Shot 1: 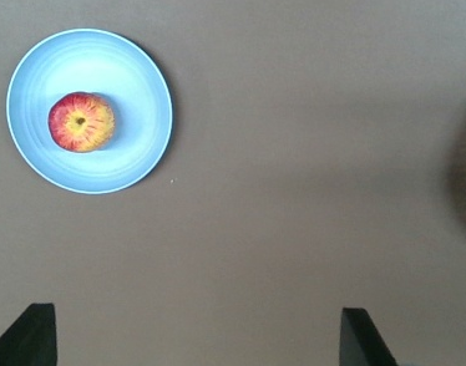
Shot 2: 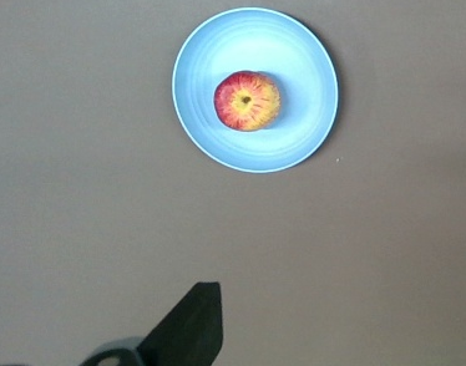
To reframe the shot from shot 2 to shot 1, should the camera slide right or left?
right

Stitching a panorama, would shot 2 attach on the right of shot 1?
no

